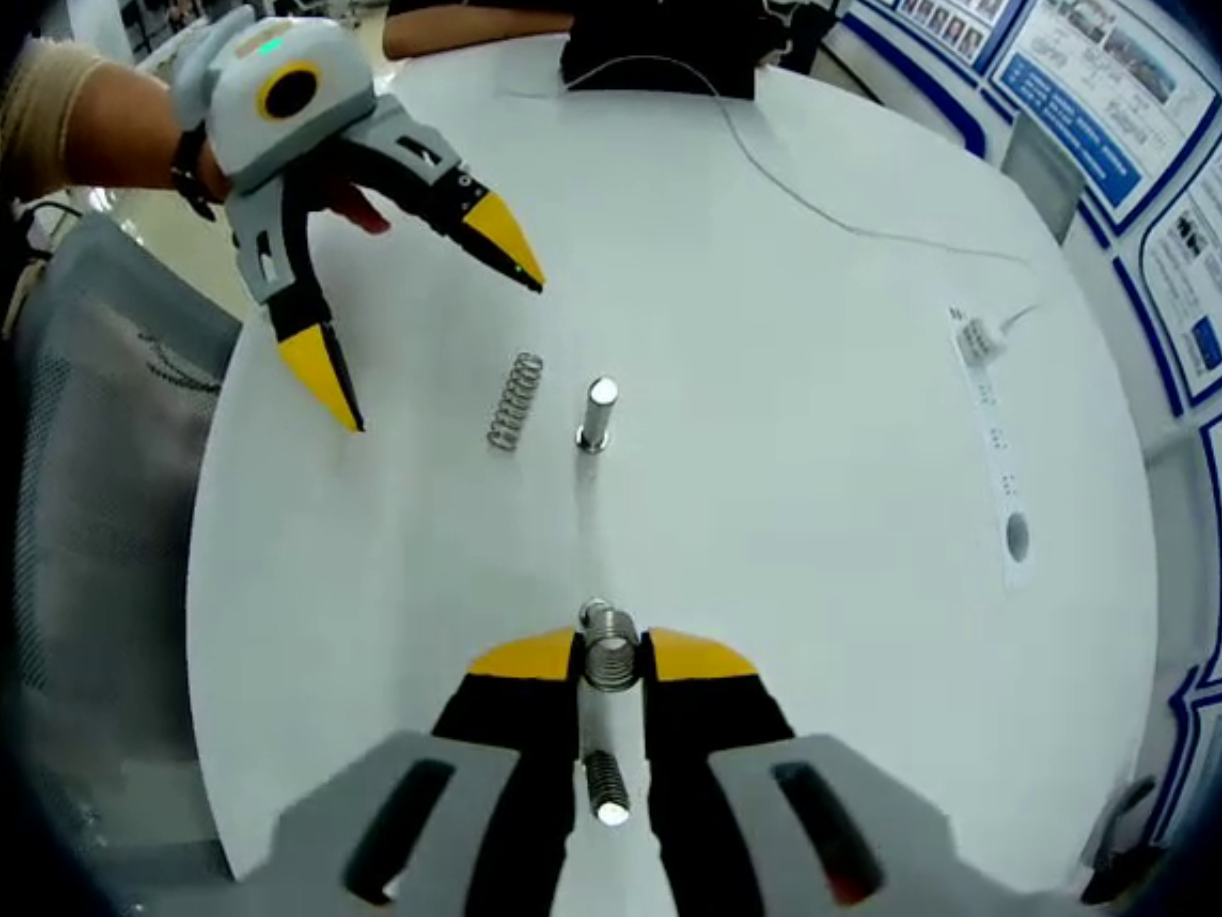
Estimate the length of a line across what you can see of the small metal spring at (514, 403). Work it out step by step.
Real span: about 5.3 cm
Endpoints: (499, 448), (532, 356)
Apparent span = sqrt((532 - 499)^2 + (448 - 356)^2) = 98 px
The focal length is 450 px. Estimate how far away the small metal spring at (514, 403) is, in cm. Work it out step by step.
Distance = focal length * real span / apparent span = 450 * 5.3 / 98 = 24.3 cm
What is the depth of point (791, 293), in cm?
30.0
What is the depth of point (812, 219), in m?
0.34
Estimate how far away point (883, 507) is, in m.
0.24
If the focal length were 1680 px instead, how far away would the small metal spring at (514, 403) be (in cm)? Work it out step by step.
Distance = focal length * real span / apparent span = 1680 * 5.3 / 98 = 90.9 cm
